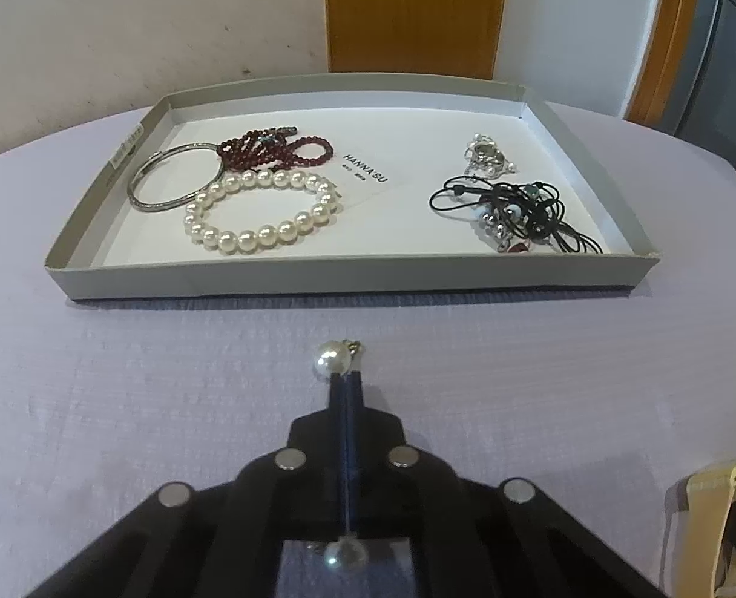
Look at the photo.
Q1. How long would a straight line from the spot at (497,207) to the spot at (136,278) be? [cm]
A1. 17.0cm

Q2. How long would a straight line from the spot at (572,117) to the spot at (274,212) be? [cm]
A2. 30.5cm

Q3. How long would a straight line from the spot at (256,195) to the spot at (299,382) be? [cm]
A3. 11.4cm

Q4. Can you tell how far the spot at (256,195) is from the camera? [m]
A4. 0.196m

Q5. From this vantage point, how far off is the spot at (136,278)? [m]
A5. 0.135m

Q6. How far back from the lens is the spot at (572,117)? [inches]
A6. 11.6in

